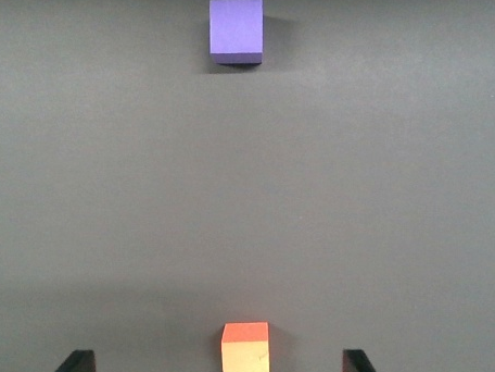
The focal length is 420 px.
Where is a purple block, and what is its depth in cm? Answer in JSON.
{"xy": [236, 29], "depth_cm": 48.9}
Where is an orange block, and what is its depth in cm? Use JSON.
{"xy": [245, 355], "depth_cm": 55.1}
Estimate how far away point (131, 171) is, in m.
0.57
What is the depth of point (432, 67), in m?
0.53
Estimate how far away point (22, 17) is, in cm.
55.4
